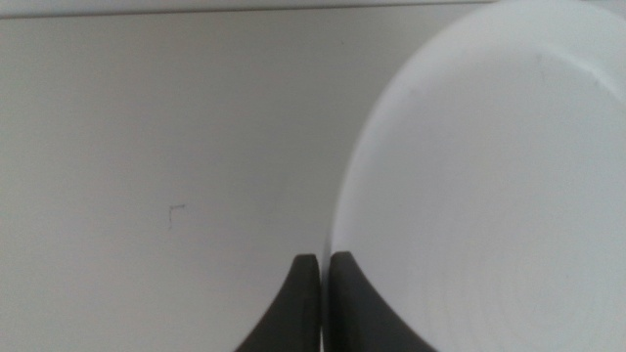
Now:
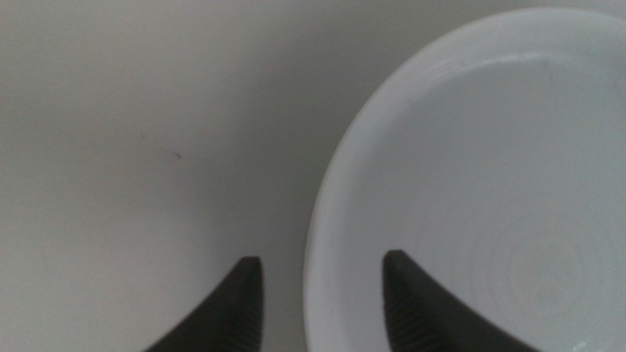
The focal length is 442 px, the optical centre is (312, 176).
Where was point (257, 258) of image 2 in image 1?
on the gripper
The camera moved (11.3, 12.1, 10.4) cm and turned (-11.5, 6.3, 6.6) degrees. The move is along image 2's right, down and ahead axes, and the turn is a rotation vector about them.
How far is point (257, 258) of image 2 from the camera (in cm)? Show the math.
Match in image 1: it moves with the camera, so can't triangulate
Depth ≈ 11.3 cm
